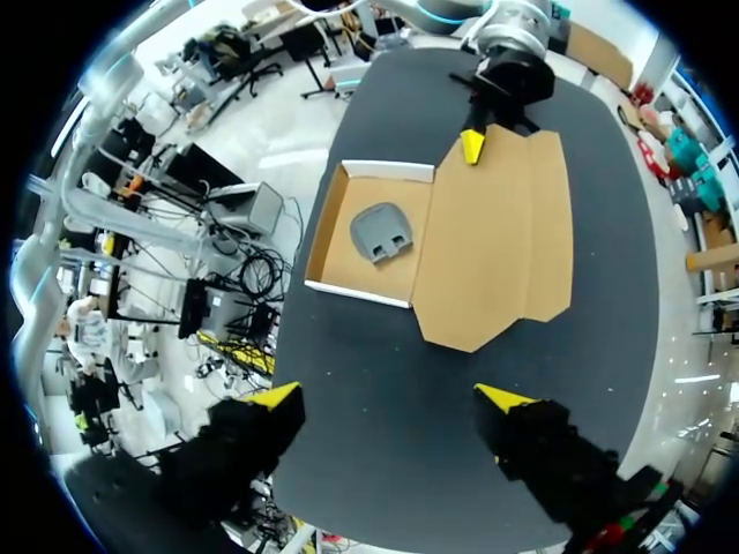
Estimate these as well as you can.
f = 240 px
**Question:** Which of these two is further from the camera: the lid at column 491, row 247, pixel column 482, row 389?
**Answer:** lid at column 491, row 247

